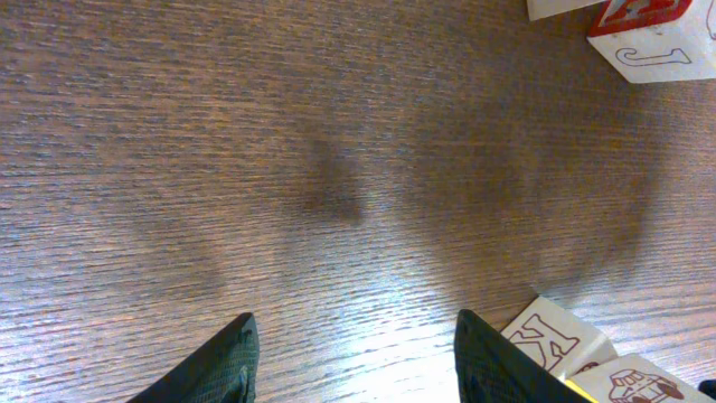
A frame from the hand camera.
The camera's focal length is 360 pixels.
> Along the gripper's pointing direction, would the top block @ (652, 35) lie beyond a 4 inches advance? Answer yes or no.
No
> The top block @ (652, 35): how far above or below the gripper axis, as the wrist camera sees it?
Up 2.7 inches
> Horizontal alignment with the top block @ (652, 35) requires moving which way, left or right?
Right
